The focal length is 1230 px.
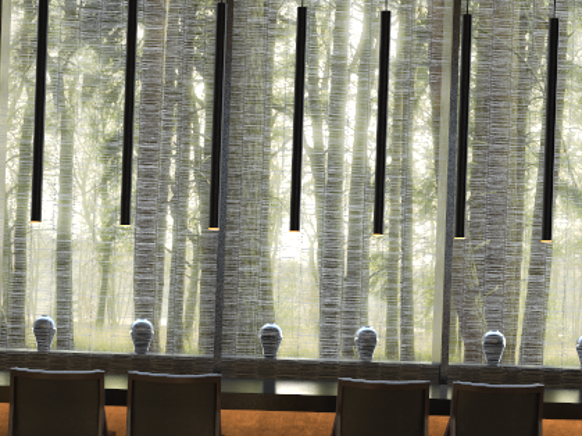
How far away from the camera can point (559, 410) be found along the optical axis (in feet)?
21.5

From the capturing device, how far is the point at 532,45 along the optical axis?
8307 millimetres

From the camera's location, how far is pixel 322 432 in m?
6.82

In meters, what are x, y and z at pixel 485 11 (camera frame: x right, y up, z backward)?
(3.36, 3.55, -21.53)

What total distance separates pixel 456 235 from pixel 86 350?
262 centimetres

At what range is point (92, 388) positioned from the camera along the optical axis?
600cm

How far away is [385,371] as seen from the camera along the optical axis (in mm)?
8131

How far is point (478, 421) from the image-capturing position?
6.12 meters

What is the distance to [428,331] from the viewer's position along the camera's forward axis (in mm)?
21168

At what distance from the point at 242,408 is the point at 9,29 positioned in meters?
3.36

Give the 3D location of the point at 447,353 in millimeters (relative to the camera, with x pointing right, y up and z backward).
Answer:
(1036, -897, -8096)

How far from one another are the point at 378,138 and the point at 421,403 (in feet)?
5.31

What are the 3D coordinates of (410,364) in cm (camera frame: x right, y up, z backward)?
(79, -98, -815)

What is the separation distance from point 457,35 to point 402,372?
7.42 ft

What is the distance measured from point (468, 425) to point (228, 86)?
3031 mm

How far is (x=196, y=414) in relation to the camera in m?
6.04

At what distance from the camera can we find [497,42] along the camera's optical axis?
829cm
